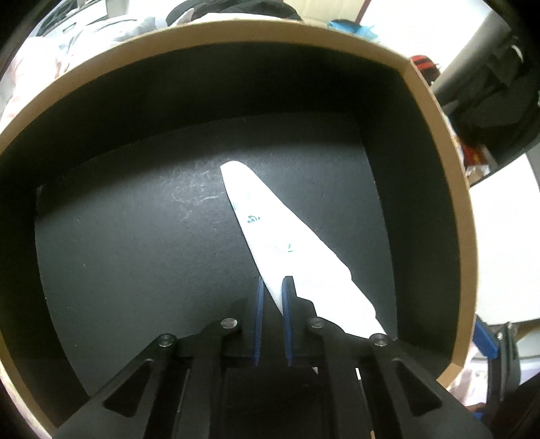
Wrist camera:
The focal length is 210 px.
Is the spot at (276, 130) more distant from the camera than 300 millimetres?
no
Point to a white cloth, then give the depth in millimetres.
(287, 246), 157 millimetres
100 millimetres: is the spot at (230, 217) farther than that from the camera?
yes
